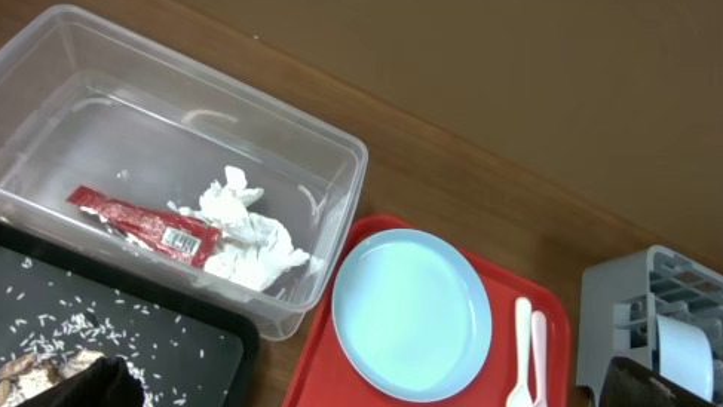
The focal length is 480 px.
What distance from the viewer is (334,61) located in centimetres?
62.2

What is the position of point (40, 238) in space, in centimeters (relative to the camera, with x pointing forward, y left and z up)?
(42.0, 27.8, -3.0)

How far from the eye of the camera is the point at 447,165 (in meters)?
0.638

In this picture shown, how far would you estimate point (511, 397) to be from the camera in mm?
514

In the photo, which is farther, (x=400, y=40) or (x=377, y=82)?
(x=377, y=82)

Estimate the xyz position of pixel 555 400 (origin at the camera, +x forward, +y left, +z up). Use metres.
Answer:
(0.531, -0.219, -0.222)

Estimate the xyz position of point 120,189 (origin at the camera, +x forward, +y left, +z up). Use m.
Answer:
(0.481, 0.238, 0.014)

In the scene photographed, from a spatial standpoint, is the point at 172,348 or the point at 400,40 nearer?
the point at 172,348

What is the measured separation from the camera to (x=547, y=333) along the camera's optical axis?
570 mm

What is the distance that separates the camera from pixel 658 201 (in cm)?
66.7

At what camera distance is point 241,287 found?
15.31 inches

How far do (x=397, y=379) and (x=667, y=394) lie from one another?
1.448ft

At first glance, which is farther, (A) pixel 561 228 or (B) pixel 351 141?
(A) pixel 561 228

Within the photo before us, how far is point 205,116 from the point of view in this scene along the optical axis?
1.699ft

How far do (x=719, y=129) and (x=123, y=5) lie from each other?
717mm

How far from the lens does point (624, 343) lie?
527 mm

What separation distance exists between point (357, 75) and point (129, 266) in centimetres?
36.2

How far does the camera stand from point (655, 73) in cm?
51.5

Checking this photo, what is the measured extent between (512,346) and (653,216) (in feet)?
1.075

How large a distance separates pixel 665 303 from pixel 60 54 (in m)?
0.737

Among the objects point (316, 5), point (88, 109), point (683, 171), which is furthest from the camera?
point (683, 171)

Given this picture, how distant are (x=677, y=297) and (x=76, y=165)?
725 millimetres

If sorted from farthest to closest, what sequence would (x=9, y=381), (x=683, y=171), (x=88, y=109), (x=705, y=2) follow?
(x=683, y=171) → (x=88, y=109) → (x=705, y=2) → (x=9, y=381)
